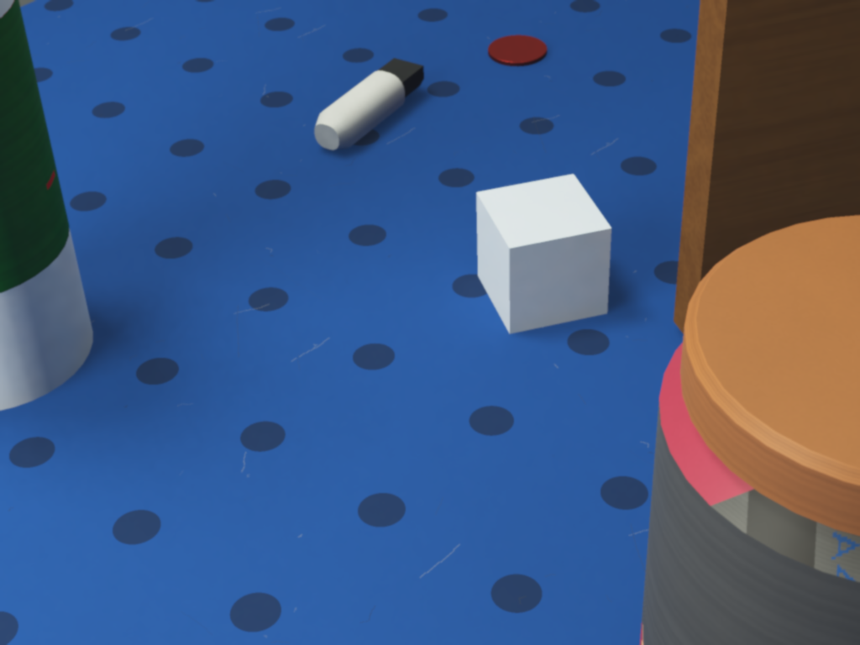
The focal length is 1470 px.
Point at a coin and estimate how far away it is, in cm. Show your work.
Location: (517, 50)
Edge pixels: (488, 50), (546, 50)
Apparent size = 546 − 488 = 58 px
Physical size ≈ 2.3 cm
Distance from the camera = focal length × physical size ÷ apparent size = 1470 × 2.3 ÷ 58 = 58.3 cm
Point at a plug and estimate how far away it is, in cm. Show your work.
Location: (367, 104)
Edge pixels: (356, 86), (382, 119)
Apparent size = √((382 − 356)² + (119 − 86)²) = 42 px
Physical size ≈ 1.6 cm
Distance from the camera = focal length × physical size ÷ apparent size = 1470 × 1.6 ÷ 42 = 56.0 cm
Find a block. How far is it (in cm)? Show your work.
Location: (542, 253)
Edge pixels: (531, 182), (558, 323)
Apparent size = √((558 − 531)² + (323 − 182)²) = 144 px
Physical size ≈ 4.5 cm
Distance from the camera = focal length × physical size ÷ apparent size = 1470 × 4.5 ÷ 144 = 45.9 cm
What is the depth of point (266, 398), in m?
0.430
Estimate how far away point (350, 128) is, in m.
0.531
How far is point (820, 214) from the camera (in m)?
0.421
